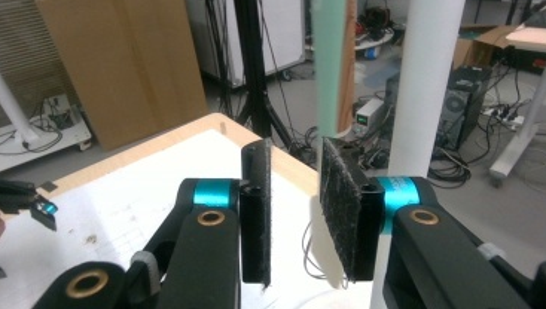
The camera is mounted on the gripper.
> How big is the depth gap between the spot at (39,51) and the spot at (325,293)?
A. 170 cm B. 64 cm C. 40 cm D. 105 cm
A. 170 cm
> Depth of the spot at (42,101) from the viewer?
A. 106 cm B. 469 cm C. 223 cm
C. 223 cm
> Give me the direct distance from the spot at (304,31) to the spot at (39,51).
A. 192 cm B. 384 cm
A. 192 cm
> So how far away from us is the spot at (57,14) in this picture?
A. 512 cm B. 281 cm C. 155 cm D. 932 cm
C. 155 cm
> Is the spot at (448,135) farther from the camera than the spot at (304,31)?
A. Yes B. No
B. No
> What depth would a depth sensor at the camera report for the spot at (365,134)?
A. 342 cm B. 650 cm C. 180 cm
C. 180 cm
